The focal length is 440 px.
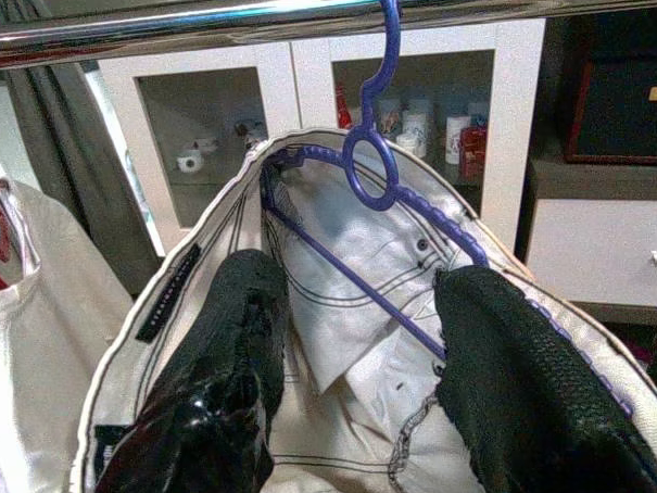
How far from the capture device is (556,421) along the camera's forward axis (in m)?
0.060

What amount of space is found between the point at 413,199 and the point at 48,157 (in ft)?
4.057

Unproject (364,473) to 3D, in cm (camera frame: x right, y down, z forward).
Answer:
(3.0, 19.1, 37.3)

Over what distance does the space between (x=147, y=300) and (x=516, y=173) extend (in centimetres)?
64.5

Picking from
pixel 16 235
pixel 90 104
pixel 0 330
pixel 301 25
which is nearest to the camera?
pixel 301 25

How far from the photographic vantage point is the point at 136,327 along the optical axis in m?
0.213

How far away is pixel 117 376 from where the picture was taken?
214 millimetres

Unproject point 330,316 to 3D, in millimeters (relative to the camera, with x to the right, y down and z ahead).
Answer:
(2, 53, 335)

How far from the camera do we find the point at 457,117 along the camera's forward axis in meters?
0.784

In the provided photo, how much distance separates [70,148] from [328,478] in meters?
1.098

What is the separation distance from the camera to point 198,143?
35.71 inches

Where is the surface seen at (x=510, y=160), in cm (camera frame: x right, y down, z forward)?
(29.1, -13.8, 69.6)

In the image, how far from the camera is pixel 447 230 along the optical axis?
0.201 meters

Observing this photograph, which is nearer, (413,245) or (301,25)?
(301,25)

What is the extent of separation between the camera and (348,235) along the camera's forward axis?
1.050ft

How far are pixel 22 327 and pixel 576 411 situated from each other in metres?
0.313

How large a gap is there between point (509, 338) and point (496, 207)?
0.727 meters

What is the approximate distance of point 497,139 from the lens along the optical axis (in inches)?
26.86

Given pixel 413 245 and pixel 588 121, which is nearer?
pixel 413 245

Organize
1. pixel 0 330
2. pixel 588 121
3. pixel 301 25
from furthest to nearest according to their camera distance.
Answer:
pixel 588 121 > pixel 0 330 > pixel 301 25

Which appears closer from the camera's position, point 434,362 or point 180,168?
point 434,362

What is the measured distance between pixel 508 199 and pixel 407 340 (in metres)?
0.517

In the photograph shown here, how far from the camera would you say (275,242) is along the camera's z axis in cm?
33.1
